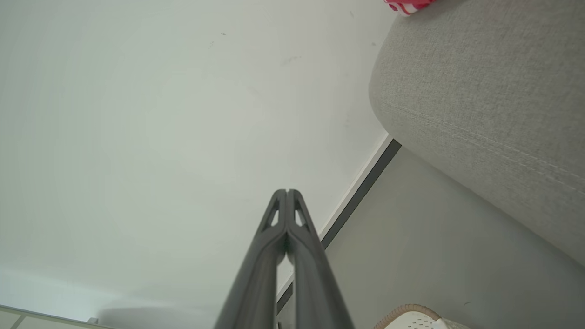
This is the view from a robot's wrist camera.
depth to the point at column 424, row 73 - 0.264 meters
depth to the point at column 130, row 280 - 0.821 meters
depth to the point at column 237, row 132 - 0.646 meters
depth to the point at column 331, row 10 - 0.557 meters
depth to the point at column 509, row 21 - 0.178 meters
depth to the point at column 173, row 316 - 0.942 meters
